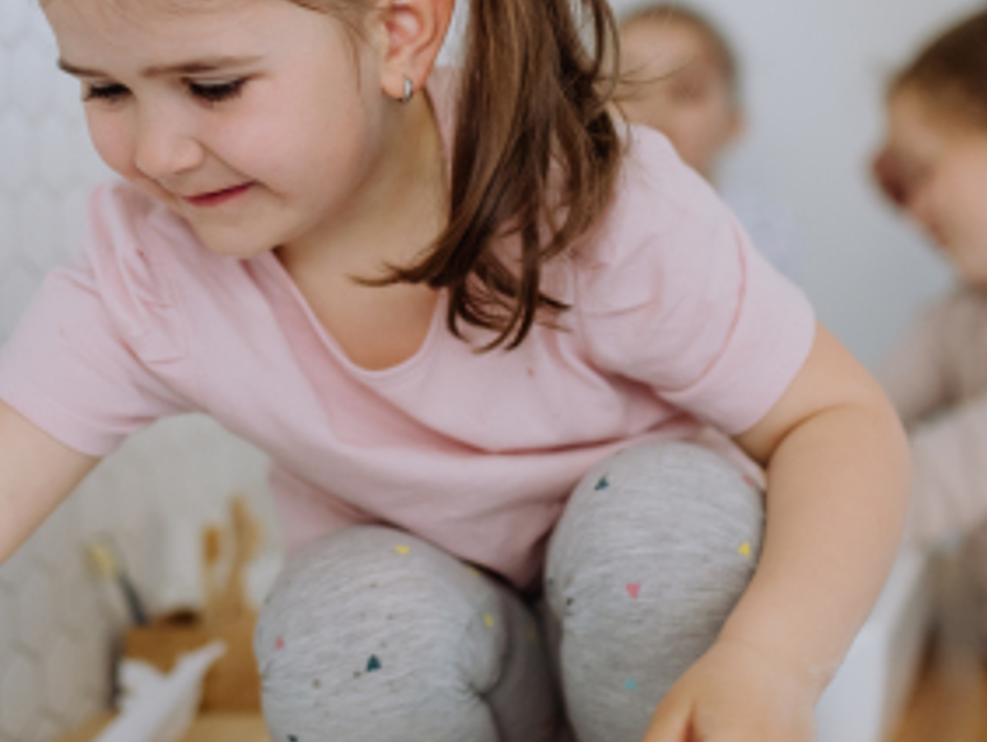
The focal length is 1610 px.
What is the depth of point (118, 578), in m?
1.149
